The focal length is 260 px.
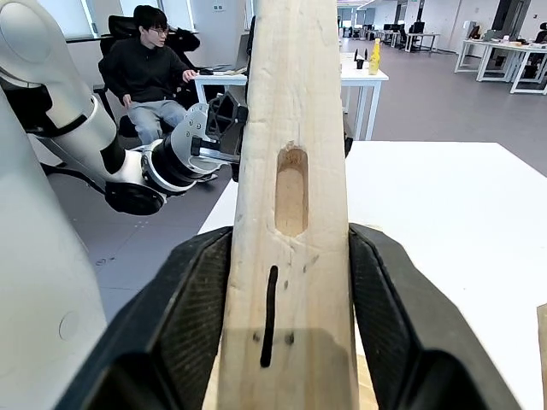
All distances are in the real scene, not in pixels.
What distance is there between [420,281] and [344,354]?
0.031 meters

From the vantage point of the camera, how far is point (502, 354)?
25.3 centimetres

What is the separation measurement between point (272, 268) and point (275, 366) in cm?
2.7

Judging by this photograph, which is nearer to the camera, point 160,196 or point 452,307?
point 452,307

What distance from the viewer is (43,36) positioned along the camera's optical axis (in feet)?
0.640

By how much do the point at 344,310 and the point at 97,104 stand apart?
0.311 metres

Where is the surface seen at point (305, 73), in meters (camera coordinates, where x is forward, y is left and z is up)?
(0.106, -0.008, 0.059)

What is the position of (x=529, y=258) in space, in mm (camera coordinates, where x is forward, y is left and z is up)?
(359, -340, -57)

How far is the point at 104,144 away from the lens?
27.7 centimetres

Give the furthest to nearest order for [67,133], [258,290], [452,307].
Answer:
1. [67,133]
2. [258,290]
3. [452,307]

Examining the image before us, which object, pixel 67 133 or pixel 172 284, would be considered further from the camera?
pixel 67 133

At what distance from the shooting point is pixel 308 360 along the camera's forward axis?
7.3 cm

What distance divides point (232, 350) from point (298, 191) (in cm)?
5.5

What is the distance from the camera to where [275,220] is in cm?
9.0

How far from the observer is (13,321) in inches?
5.97

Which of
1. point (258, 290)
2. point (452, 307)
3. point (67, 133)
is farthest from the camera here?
point (67, 133)

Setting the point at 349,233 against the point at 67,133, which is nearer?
the point at 349,233

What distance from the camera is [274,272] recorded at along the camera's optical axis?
3.17 inches

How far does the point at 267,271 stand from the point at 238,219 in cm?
2.0

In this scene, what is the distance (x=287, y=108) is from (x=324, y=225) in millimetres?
48

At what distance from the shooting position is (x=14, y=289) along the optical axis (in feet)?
0.506

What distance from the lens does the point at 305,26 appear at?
0.112 m

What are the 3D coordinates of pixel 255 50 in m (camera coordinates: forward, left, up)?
(0.110, 0.013, 0.070)
